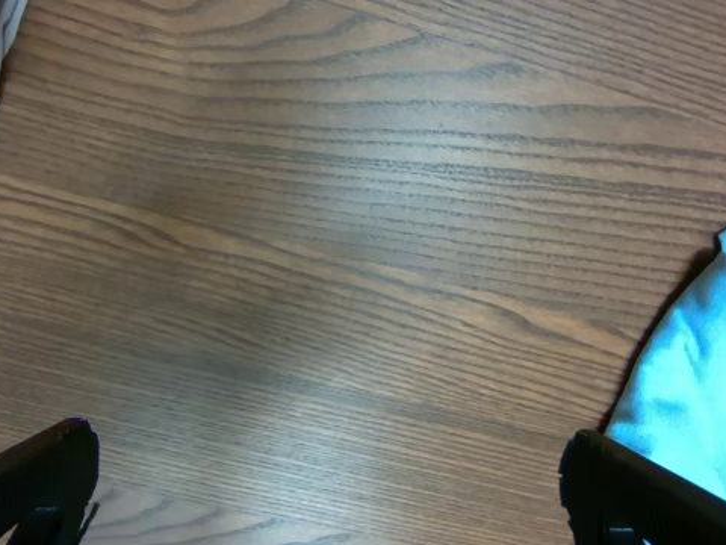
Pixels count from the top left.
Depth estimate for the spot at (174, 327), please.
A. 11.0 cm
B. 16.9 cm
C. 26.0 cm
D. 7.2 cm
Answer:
C
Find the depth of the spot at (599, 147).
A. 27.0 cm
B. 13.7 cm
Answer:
A
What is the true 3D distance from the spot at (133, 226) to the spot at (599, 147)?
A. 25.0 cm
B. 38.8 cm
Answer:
A
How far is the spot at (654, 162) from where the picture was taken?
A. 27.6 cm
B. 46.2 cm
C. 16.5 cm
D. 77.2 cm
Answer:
A
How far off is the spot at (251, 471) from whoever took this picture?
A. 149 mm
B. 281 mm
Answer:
B
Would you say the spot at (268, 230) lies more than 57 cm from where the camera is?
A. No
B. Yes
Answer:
A
